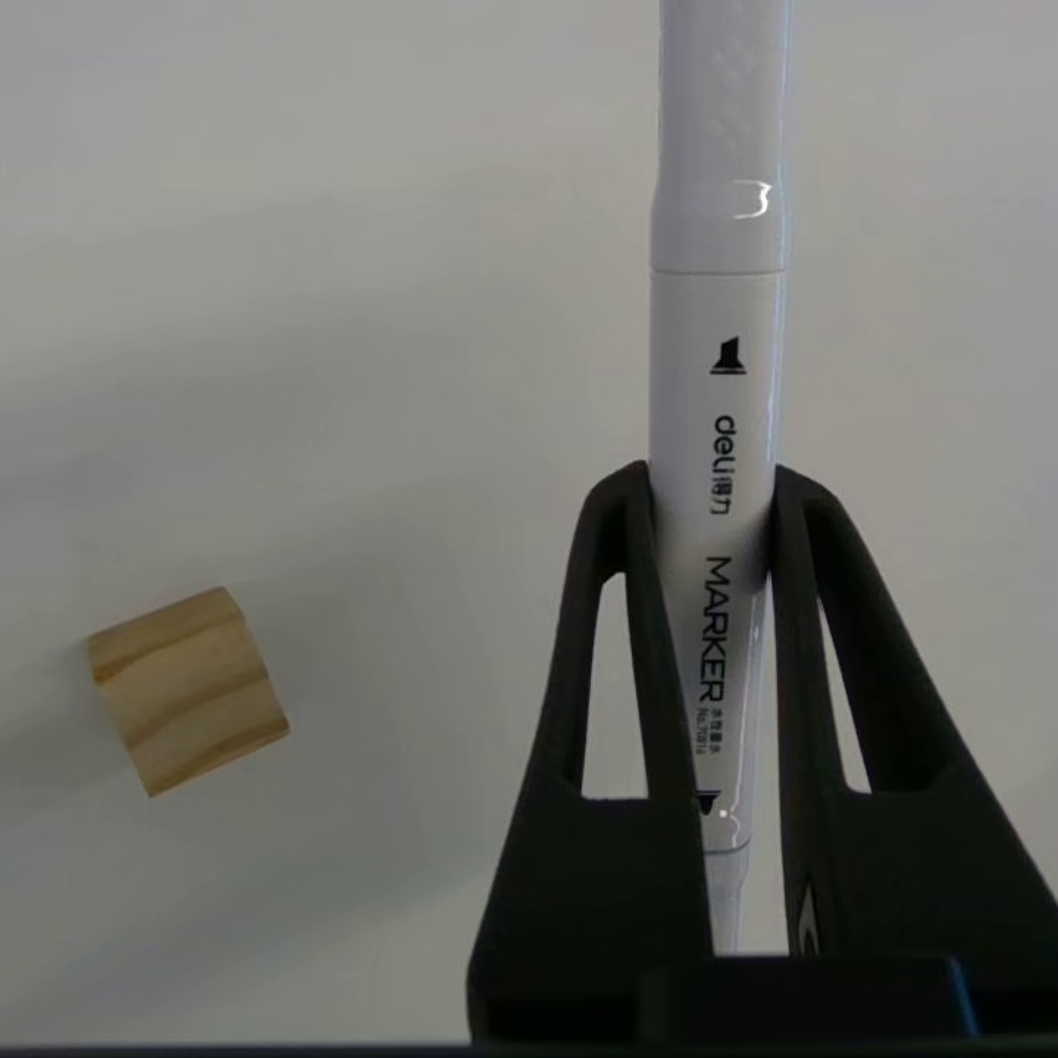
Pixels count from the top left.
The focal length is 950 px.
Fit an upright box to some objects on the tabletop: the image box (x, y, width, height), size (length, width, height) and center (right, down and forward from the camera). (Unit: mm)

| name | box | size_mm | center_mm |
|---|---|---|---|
| wooden block | [88, 588, 201, 208] | [27, 25, 24] | [-62, 27, 181] |

